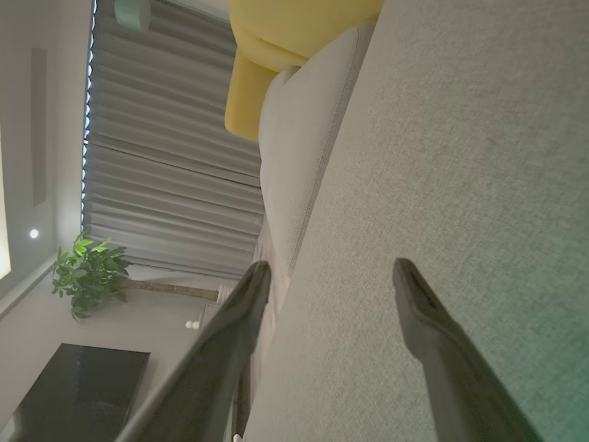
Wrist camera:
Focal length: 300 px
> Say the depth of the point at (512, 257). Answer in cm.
around 10.9 cm
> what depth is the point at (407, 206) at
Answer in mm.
around 181 mm
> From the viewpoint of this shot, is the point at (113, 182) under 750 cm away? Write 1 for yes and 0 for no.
1
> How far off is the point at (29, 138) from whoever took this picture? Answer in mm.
around 3089 mm
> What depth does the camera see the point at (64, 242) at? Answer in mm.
around 3856 mm
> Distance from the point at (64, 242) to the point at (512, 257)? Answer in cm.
around 470.3 cm
